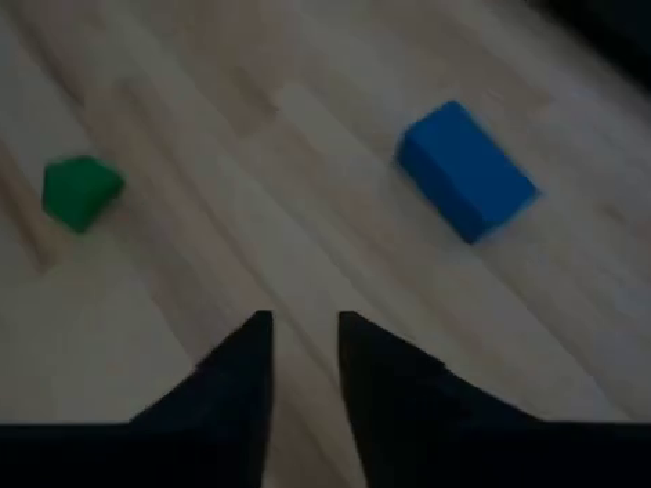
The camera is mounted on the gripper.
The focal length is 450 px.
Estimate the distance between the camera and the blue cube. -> The camera sees the blue cube at a depth of 20.4 centimeters.
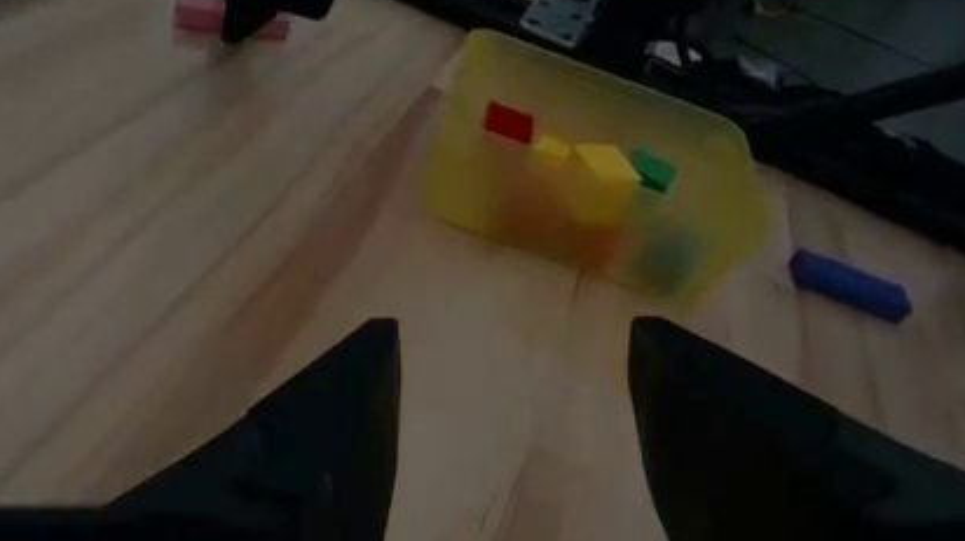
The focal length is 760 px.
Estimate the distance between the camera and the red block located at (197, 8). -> The camera sees the red block located at (197, 8) at a depth of 50.1 centimeters.
